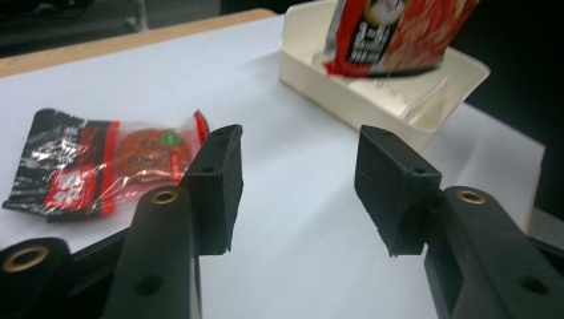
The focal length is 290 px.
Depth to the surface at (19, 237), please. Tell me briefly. Looks like 0.204m.
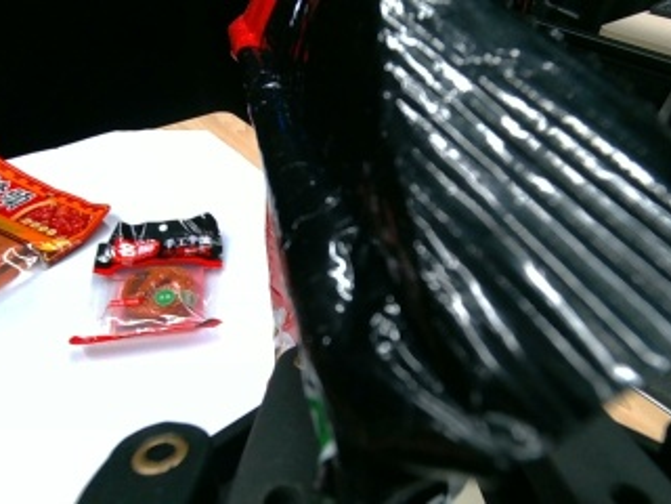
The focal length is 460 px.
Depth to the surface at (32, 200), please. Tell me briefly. Looks like 0.504m.
